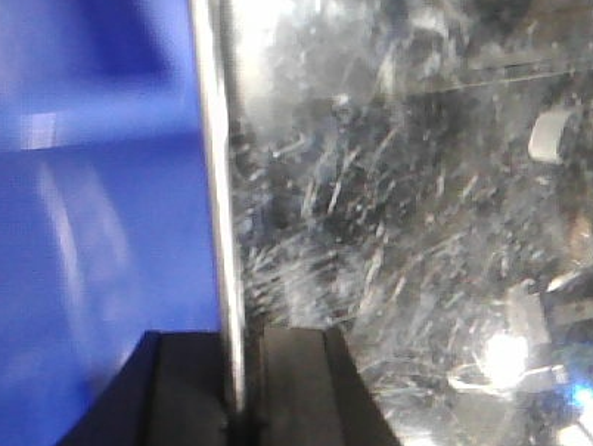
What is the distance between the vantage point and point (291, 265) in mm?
144

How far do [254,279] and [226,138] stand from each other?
2.8 cm

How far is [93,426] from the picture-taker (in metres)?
0.083

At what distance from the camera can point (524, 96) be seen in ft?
0.528

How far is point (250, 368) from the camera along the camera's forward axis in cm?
10.0

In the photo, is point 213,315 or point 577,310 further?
point 213,315

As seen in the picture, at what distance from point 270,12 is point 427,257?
0.060 metres

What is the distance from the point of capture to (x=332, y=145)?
14.5 centimetres

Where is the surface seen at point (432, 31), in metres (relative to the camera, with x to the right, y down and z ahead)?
(0.028, -0.039, 0.150)

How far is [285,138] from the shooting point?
0.141 m

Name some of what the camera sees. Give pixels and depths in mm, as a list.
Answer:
- silver tray [466,183]: 157 mm

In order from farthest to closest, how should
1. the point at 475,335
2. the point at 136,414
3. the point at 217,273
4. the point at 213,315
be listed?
the point at 213,315, the point at 475,335, the point at 217,273, the point at 136,414

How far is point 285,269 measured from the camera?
0.472 ft

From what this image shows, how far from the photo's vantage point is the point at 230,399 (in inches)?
3.76

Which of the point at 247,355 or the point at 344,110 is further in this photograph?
the point at 344,110

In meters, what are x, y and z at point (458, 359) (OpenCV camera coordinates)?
(0.033, 0.028, 0.158)
